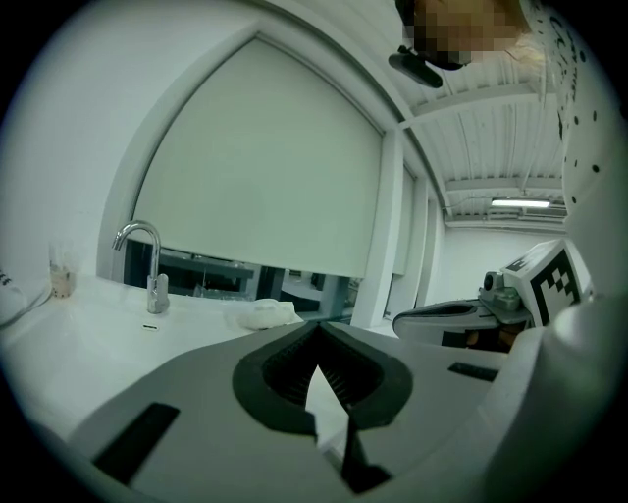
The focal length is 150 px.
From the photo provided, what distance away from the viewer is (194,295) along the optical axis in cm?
64.8

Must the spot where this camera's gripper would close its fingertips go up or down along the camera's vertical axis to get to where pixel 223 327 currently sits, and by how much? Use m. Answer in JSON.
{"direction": "down", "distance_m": 0.191}

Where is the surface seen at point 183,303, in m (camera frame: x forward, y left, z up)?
(0.379, 0.432, -0.177)

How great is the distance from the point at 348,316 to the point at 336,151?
163.8cm

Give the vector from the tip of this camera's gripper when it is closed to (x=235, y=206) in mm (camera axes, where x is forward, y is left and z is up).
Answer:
(519, 381, 253)

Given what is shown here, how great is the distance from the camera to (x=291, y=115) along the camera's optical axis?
73.2cm

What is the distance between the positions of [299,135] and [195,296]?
110.7 centimetres

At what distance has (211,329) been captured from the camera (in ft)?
1.182

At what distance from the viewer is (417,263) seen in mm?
1834

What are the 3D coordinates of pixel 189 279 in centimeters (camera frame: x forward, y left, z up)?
(94.4, 97.6, -23.4)

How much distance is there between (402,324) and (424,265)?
300.5 centimetres

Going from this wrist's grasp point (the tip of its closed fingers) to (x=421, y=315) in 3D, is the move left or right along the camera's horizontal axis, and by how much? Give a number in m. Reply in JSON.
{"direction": "right", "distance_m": 0.103}

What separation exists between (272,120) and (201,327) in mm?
1026

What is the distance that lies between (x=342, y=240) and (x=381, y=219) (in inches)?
19.41

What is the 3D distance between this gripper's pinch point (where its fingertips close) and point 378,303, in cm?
127.7

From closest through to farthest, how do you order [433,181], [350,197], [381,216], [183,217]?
[183,217] < [350,197] < [381,216] < [433,181]

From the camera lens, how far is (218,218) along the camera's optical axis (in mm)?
591

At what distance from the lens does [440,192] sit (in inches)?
92.50

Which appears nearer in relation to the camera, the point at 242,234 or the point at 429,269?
the point at 242,234

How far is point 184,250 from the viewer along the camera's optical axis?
0.515 metres

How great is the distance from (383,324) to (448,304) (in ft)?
5.063

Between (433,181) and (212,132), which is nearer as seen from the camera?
(212,132)

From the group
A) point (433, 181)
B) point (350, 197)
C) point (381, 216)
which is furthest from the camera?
point (433, 181)

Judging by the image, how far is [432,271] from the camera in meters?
2.341

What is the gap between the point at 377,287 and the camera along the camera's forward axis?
1.190 m

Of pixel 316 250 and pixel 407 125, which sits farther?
pixel 407 125

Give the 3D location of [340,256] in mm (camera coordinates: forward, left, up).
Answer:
(1073, -183, -54)
